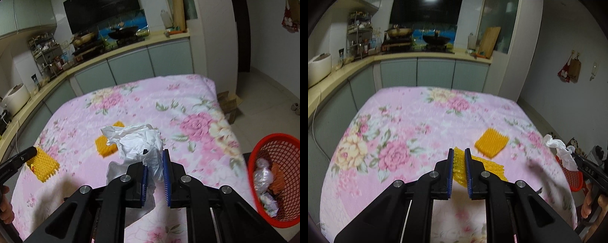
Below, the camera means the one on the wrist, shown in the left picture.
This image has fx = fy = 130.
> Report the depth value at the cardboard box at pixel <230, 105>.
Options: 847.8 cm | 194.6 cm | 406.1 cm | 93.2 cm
93.2 cm
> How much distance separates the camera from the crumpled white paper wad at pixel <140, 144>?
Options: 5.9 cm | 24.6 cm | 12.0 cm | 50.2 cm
12.0 cm
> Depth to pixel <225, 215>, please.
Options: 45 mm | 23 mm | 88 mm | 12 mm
45 mm
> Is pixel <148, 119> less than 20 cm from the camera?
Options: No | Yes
No
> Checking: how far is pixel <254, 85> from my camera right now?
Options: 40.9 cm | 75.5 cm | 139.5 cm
139.5 cm
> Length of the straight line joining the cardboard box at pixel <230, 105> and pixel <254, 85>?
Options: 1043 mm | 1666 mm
1043 mm
